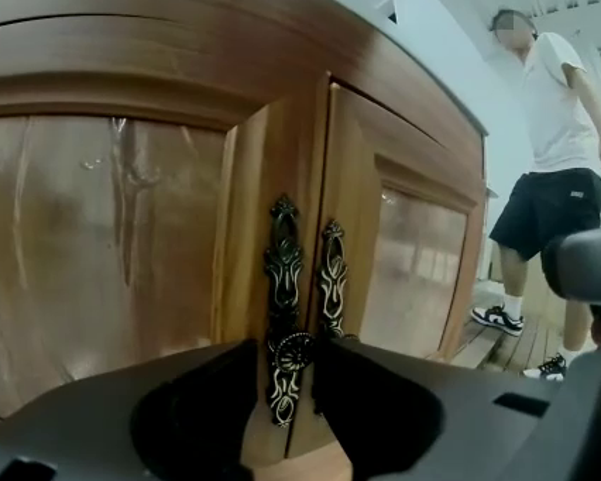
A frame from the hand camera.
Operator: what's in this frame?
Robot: A gripper is up against the ornate dark metal handles of a wooden two-door cabinet, with a person in a white shirt and dark shorts off to the right.
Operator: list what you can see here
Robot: A wooden cabinet with two doors, ornate metal handles, a dark gripper, a person in black-and-white sneakers, a white wall and a plank floor.
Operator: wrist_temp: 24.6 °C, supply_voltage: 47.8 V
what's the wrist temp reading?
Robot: The wrist temp is 24.6 °C.
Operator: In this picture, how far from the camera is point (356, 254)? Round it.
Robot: 11 cm
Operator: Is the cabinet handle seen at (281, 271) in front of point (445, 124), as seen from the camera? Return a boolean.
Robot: true
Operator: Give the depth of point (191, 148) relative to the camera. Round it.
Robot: 8 cm
